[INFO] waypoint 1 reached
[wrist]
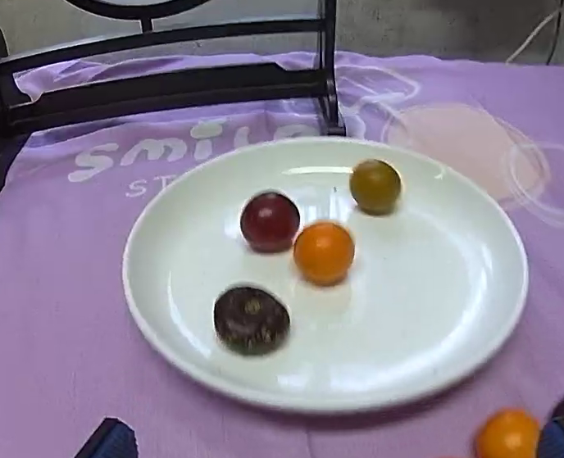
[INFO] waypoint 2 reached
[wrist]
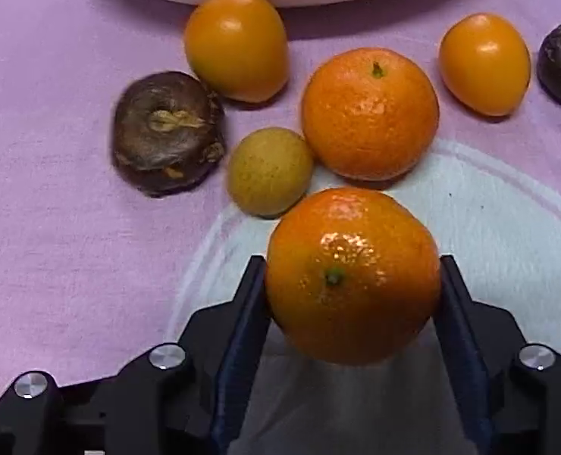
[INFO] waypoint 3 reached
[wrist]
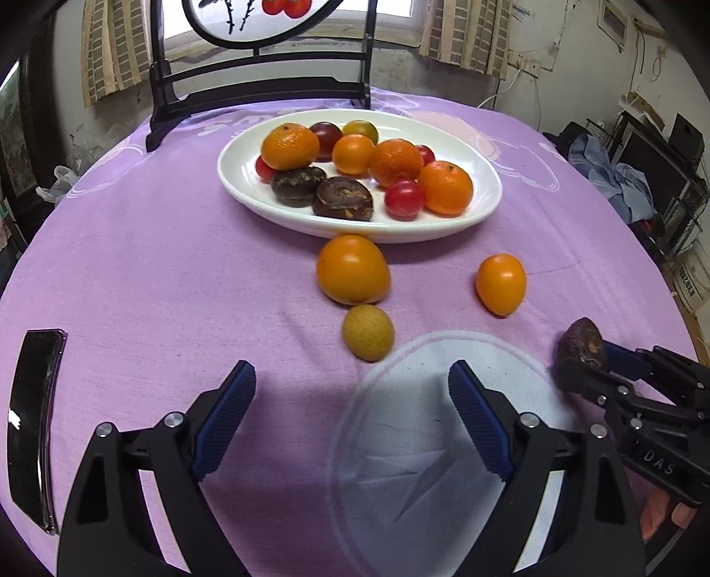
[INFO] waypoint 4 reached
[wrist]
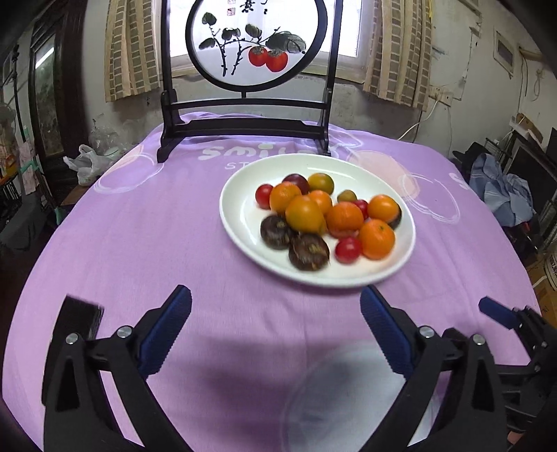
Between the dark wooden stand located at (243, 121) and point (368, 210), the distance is thirteen inches.
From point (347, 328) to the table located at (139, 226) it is eleven inches.
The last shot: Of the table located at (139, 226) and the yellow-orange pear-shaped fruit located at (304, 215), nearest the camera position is the yellow-orange pear-shaped fruit.
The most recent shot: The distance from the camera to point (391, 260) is eight inches.
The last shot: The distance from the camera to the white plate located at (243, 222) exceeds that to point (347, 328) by three inches.
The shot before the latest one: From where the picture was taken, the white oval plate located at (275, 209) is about six inches away.
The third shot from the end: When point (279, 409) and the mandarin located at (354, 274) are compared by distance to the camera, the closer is the mandarin located at (354, 274).
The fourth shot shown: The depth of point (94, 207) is ten inches.
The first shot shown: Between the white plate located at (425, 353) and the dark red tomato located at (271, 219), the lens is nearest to the white plate.
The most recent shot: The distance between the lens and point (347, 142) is nineteen inches.
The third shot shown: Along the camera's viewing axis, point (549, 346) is six inches out.
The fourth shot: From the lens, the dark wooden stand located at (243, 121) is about sixteen inches away.
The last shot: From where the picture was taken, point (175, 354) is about six inches away.
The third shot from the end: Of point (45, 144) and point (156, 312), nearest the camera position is point (156, 312).
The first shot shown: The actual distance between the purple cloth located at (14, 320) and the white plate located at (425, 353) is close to eleven inches.
